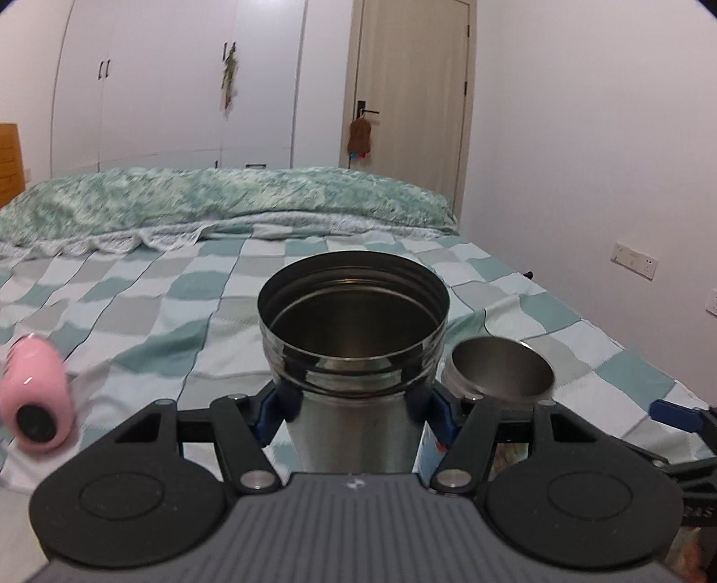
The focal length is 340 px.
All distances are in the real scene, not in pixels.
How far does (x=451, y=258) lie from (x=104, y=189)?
1.072m

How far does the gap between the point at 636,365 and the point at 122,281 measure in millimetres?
892

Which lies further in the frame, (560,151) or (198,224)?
(560,151)

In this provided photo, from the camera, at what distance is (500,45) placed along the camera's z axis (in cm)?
162.4

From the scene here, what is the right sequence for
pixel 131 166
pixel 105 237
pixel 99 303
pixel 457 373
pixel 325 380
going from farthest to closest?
pixel 131 166, pixel 105 237, pixel 99 303, pixel 457 373, pixel 325 380

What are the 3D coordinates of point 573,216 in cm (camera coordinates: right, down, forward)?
(109.8, -42.0, 142.6)

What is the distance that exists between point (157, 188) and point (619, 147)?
1859mm

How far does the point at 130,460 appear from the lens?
0.055 metres

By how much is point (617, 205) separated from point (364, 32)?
70.15 inches

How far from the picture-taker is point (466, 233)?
2.332 m

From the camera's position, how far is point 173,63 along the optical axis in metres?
1.415

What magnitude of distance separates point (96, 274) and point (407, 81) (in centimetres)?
208.8

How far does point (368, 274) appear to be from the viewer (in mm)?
141

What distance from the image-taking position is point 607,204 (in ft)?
3.954

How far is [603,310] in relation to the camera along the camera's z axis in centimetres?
128.2

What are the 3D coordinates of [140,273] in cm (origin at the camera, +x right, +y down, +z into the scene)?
(-44.2, -5.2, 57.4)

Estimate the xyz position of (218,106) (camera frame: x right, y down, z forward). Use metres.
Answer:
(-0.836, -1.144, 1.630)

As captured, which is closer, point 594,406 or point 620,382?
point 594,406

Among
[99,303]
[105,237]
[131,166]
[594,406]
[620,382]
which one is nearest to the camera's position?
[594,406]

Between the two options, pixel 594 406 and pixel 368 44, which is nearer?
pixel 594 406

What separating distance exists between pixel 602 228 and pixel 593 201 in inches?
5.76

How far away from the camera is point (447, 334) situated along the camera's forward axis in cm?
44.5

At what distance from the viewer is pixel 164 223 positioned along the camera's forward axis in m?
0.775
